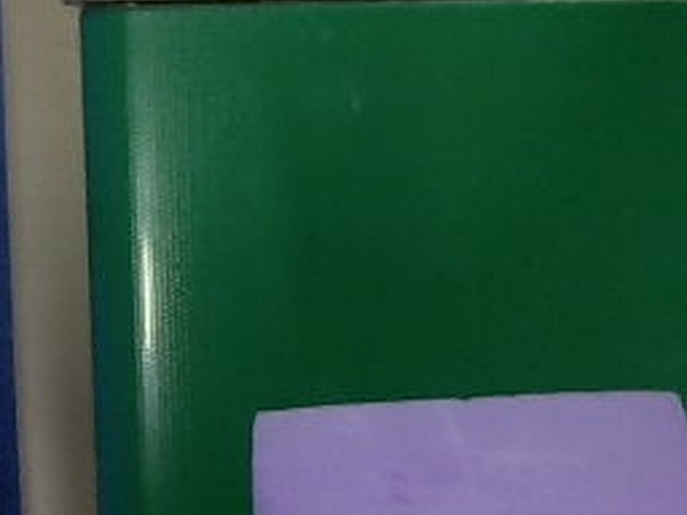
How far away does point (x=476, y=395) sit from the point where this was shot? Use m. The camera is 0.225 m from point (x=476, y=395).
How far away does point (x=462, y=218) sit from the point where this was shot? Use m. The camera is 0.220 m from point (x=462, y=218).
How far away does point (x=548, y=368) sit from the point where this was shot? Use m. The camera is 0.224 m from point (x=548, y=368).
